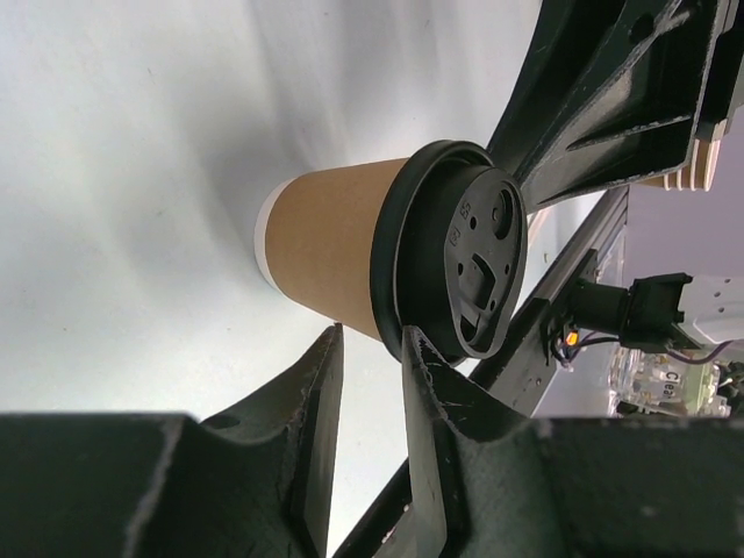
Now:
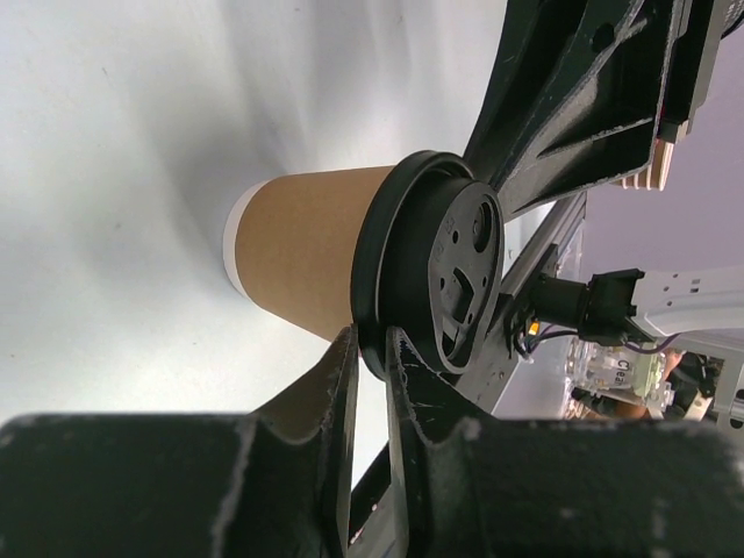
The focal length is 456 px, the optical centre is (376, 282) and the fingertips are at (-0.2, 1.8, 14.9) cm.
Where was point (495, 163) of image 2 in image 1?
[522, 153]
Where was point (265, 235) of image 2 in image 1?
[293, 224]
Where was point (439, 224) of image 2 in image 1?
[454, 209]
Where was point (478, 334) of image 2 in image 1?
[501, 321]
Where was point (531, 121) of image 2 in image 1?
[563, 111]
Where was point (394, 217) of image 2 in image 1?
[410, 204]
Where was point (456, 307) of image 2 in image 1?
[477, 294]
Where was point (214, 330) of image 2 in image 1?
[247, 317]
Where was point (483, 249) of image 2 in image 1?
[504, 236]
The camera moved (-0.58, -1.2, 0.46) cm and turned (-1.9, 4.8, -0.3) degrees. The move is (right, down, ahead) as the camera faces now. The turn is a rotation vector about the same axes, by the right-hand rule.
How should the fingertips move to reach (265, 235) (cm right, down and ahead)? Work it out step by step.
Match in image 1: (293, 224)
Lens distortion: small
Without the rotation = (293, 224) rotated by (1.9, -4.8, 0.3) degrees = (253, 207)
Parallax in y = 207 - 235 = -28 px
Pixels from centre = 207 - 282 = -75 px
Depth = (focal length × move down - pixels from centre × move ahead) / parallax = (456 × (-1.2) - (-75) × 0.46) / (-28) = (-547.2 - (-34.5)) / (-28) = -512.7 / (-28) = 18.3 cm
Right of the camera = (x - centre x) × depth / focal length = (265 - 376) × 18.3 / 456 = -4.5 cm
Down from the camera = (y - centre y) × depth / focal length = (235 - 282) × 18.3 / 456 = -1.9 cm
Offset = (right, down, depth) - fingertips = (-4.5, -1.9, 18.3) - (-0.2, 1.8, 14.9) = (-4.3, -3.7, 3.4) cm
Would the fingertips close on that exact spot? no
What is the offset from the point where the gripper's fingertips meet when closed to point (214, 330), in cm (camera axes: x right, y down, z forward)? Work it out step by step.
Match in image 1: (247, 317)
Lens distortion: small
Without the rotation = (247, 317) rotated by (1.9, -4.8, 0.3) degrees = (205, 302)
Parallax in y = 302 - 330 = -28 px
Pixels from centre = 302 - 282 = 20 px
Depth = (focal length × move down - pixels from centre × move ahead) / parallax = (456 × (-1.2) - 20 × 0.46) / (-28) = (-547.2 - 9.2) / (-28) = -556.4 / (-28) = 19.9 cm
Right of the camera = (x - centre x) × depth / focal length = (214 - 376) × 19.9 / 456 = -7.1 cm
Down from the camera = (y - centre y) × depth / focal length = (330 - 282) × 19.9 / 456 = 2.1 cm
Offset = (right, down, depth) - fingertips = (-7.1, 2.1, 19.9) - (-0.2, 1.8, 14.9) = (-6.9, 0.3, 5.0) cm
Would the fingertips close on that exact spot? no
